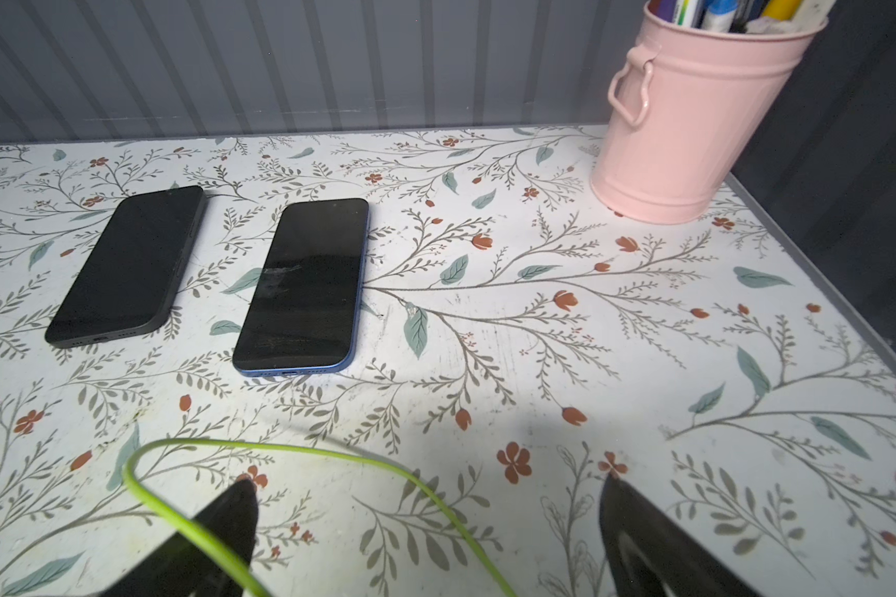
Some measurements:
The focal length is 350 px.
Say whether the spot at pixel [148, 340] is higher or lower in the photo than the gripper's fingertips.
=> Higher.
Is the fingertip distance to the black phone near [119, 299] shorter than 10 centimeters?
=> No.
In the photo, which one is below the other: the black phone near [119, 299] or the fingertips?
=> The fingertips.
